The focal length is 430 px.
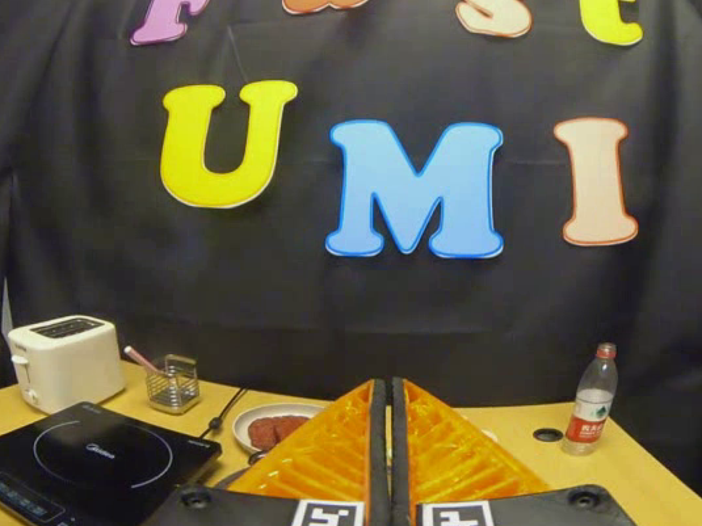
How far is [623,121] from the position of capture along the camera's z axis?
75.3 cm

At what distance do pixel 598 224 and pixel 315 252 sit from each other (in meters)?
0.600

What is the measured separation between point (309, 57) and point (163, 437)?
91.1 cm

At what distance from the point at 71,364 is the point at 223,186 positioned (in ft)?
1.737

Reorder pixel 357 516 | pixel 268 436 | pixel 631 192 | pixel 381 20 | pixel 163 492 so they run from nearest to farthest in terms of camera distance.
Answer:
pixel 357 516 < pixel 163 492 < pixel 268 436 < pixel 631 192 < pixel 381 20

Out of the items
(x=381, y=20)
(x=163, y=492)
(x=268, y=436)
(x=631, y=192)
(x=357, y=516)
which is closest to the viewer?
(x=357, y=516)

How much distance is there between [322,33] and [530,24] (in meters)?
0.515

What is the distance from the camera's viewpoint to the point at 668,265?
2.374 ft

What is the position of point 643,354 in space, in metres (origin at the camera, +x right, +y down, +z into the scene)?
(0.628, 0.256, 0.746)

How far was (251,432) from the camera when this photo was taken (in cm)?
64.2

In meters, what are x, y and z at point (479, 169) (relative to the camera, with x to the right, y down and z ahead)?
(0.263, -0.213, 0.810)

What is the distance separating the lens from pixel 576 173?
0.777m

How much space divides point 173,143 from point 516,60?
83.1 centimetres

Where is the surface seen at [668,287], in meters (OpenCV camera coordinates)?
(0.678, 0.089, 0.724)

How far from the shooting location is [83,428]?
472 millimetres

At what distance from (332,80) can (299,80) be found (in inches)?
3.04

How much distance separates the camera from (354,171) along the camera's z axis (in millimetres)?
847

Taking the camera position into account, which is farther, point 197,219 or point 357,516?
point 197,219

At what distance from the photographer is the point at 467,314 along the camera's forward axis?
0.822 meters

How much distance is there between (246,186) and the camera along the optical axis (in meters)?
0.876

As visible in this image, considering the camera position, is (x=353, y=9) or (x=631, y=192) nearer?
(x=631, y=192)

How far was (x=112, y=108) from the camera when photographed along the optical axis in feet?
2.884

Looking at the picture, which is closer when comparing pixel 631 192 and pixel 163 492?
pixel 163 492
